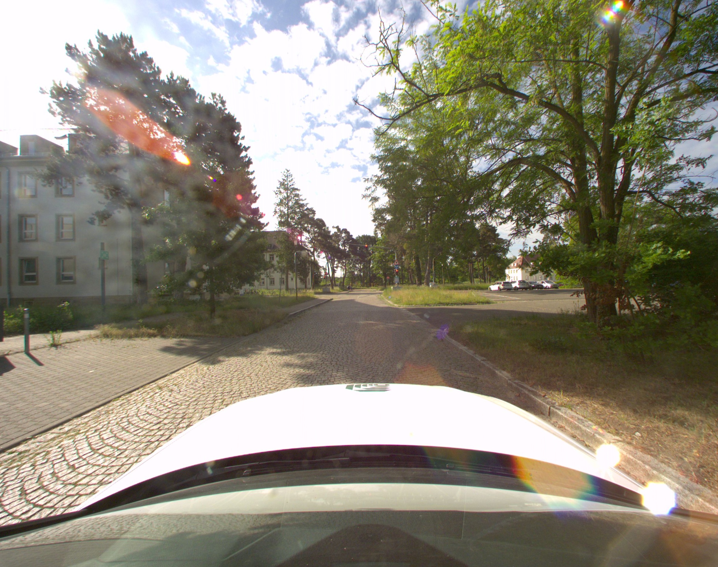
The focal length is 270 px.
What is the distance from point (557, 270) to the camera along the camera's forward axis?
3934 millimetres

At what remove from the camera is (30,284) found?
71.0 ft

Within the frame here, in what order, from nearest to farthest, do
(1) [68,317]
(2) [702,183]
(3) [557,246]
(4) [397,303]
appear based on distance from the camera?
1. (3) [557,246]
2. (2) [702,183]
3. (1) [68,317]
4. (4) [397,303]

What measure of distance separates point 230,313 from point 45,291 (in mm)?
20724

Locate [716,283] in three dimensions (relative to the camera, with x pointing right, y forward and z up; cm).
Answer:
(649, 495, -3)

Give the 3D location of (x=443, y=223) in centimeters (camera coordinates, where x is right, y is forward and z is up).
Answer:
(230, 779, 168)

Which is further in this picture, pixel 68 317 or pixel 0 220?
pixel 0 220

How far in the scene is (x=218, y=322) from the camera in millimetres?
10983

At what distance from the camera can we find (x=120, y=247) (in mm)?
21701

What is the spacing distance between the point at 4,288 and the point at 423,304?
109ft

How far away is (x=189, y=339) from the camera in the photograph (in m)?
8.47

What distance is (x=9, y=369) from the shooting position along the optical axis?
552 cm

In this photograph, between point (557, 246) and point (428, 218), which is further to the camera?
point (428, 218)

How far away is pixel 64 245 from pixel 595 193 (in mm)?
32987

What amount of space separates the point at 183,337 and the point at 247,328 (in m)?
1.93

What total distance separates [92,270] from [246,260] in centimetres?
1981

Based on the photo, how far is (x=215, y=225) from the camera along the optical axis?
10.7 meters

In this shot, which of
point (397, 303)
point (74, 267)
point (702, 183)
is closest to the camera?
point (702, 183)

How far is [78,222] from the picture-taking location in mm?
21683

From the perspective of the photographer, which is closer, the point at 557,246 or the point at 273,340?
the point at 557,246

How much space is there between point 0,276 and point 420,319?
3368 cm

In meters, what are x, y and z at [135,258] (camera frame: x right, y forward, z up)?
(-16.02, 18.81, 1.62)

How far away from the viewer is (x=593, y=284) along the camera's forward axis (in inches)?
169
